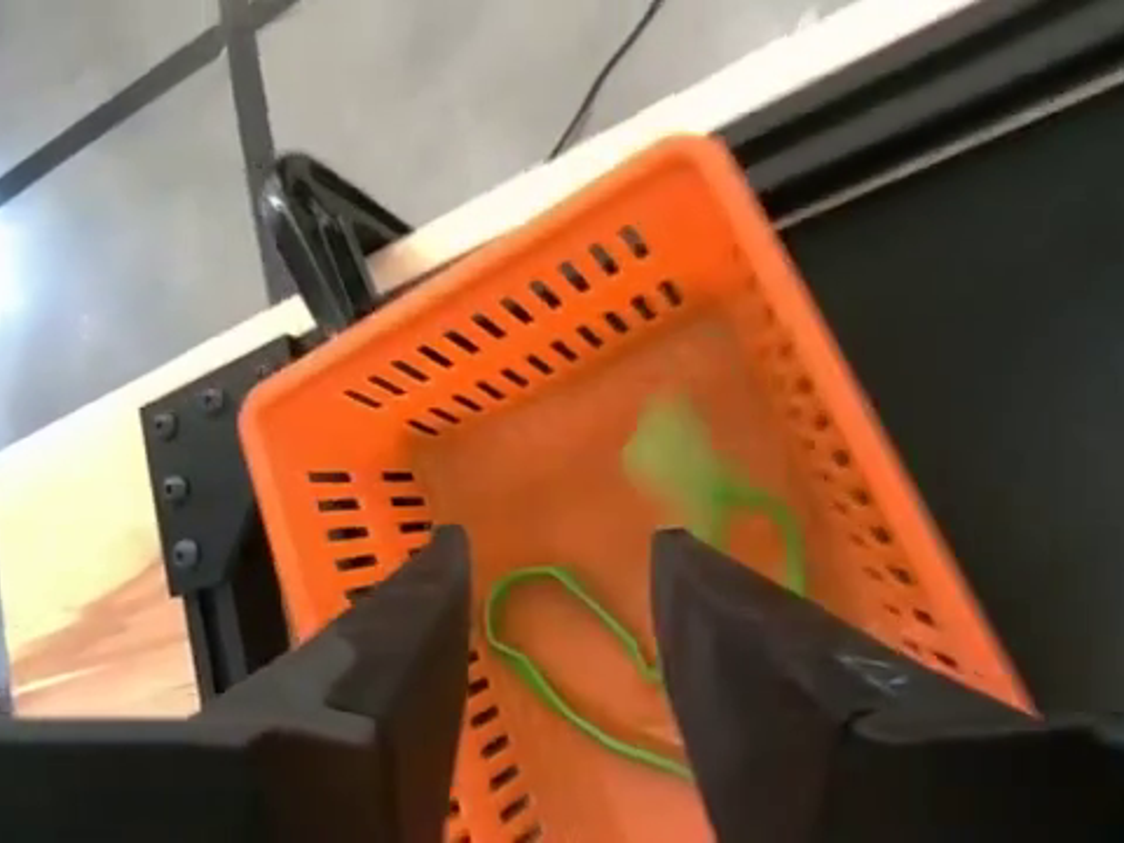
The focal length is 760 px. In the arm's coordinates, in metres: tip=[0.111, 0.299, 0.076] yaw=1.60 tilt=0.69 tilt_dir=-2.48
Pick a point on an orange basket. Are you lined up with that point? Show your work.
Orange basket: at (605, 446)
Where the gripper would land if it went straight down: (689, 567)
Offset right in the image ≈ -0.020 m
Offset up in the image ≈ 0.031 m
Image right, in the arm's axes = (cos(yaw), sin(yaw)) = (cos(1.60), sin(1.60)) = (-0.029, 1.000)
Image up, in the arm's axes = (-sin(yaw), cos(yaw)) = (-1.000, -0.029)
Move = offset right * image right + offset up * image up = -0.020 * (-0.029, 1.000) + 0.031 * (-1.000, -0.029) = (-0.030, -0.021) m
New position = tip + move = (0.111, 0.299) + (-0.030, -0.021) = (0.081, 0.278) m
Distance to move = sqrt((-0.030)^2 + (-0.021)^2) = 0.037 m
Lined up (within 0.02 m)? 0.037 >= 0.02, so no
